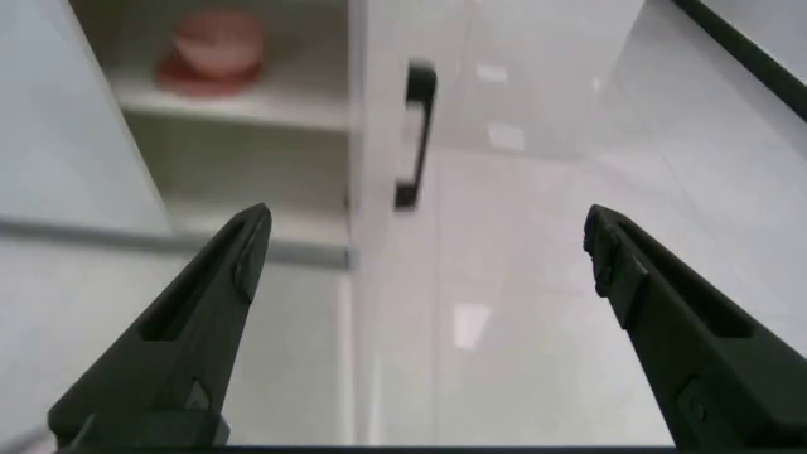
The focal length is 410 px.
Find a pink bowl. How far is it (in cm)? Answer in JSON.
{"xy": [217, 35], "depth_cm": 68.4}
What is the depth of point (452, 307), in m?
0.89
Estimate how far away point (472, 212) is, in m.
1.07
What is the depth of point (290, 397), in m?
0.74
